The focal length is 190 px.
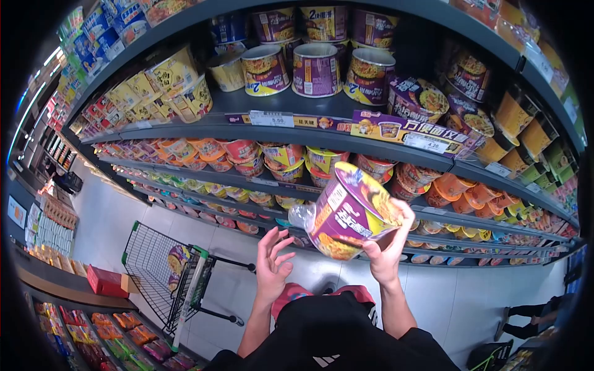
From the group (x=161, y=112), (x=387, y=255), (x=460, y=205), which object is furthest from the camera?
(x=460, y=205)

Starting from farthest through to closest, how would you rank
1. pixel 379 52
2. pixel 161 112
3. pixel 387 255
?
pixel 161 112
pixel 379 52
pixel 387 255

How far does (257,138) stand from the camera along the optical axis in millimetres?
464

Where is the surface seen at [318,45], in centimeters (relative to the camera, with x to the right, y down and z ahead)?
(5.3, -41.3, 41.2)

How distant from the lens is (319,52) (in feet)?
1.390

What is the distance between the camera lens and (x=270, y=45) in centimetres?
42.3

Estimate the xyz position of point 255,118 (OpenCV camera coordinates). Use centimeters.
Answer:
(-9.6, -16.5, 38.7)

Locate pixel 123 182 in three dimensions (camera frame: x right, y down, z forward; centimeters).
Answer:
(-195.8, -13.6, 144.2)

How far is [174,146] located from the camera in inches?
22.02

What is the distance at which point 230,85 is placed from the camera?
0.469 meters

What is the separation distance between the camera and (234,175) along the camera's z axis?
0.703 meters

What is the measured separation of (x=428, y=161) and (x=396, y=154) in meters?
0.116

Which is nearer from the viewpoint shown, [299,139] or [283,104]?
[299,139]

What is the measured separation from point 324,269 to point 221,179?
1.054m

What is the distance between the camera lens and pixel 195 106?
405 mm

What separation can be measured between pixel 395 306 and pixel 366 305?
221mm

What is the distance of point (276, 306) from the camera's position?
623mm

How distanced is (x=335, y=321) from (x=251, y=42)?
0.892m

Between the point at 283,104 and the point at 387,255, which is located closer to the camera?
the point at 387,255

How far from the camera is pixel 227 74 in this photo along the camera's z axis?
0.429 meters

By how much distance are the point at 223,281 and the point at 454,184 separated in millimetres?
1742

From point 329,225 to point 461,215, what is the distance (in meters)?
0.629

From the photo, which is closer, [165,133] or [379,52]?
[379,52]
